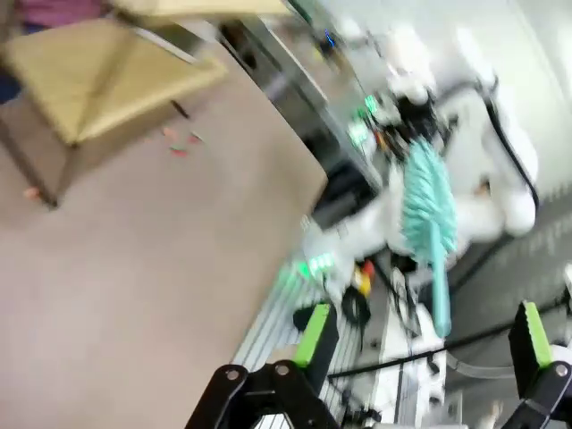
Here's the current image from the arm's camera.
**Question:** How far away from the viewer does pixel <265, 392> sit? Use a full sentence.
**Answer:** The scene depth at pixel <265, 392> is 8.6 centimetres.

**Question:** What's the range from the camera to pixel <251, 401>? Use a full sentence.
**Answer:** Judging by eye, pixel <251, 401> is 8.6 centimetres from the camera.

**Question:** Please estimate how far pixel <265, 392> lies from pixel <251, 401>. Use a full sentence.
**Answer:** A straight line from pixel <265, 392> to pixel <251, 401> would be 0.6 centimetres long.

